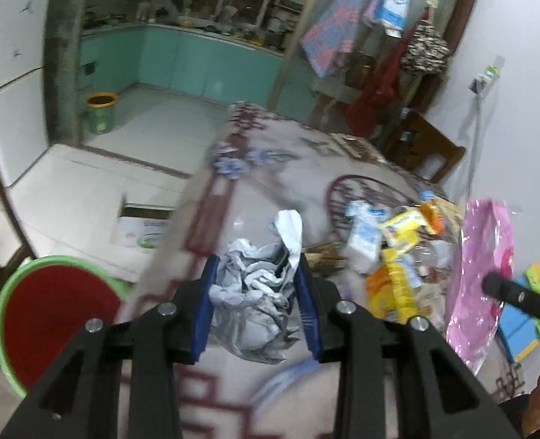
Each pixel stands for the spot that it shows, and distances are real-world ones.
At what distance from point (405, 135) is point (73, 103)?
1.99m

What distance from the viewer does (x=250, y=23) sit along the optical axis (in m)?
2.28

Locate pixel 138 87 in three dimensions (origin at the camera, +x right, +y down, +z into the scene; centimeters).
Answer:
(-147.1, -145.5, 223.3)

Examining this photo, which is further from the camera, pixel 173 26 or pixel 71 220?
pixel 173 26

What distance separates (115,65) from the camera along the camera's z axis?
1.64 m

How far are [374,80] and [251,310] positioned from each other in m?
1.24

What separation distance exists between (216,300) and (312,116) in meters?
1.35

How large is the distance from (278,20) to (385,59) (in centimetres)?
206.0

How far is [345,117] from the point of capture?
1152 millimetres

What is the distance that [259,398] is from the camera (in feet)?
0.68

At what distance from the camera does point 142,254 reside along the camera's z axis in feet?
3.45

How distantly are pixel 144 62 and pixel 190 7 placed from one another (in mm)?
930

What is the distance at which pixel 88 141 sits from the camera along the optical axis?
139.7 centimetres

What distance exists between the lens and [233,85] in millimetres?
2344

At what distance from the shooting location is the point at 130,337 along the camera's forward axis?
66 mm

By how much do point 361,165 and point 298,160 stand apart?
9.46 inches

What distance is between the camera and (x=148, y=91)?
224.1cm

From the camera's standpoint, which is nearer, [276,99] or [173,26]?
[276,99]

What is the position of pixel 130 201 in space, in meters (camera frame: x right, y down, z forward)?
(-0.763, -0.085, 1.222)

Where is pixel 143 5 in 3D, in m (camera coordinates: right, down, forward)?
(-1.450, -2.451, 1.822)

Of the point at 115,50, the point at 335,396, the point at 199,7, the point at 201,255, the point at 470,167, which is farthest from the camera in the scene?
the point at 199,7

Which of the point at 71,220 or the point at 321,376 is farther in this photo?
the point at 71,220

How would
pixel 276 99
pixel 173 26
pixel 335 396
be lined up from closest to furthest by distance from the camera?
pixel 335 396
pixel 276 99
pixel 173 26
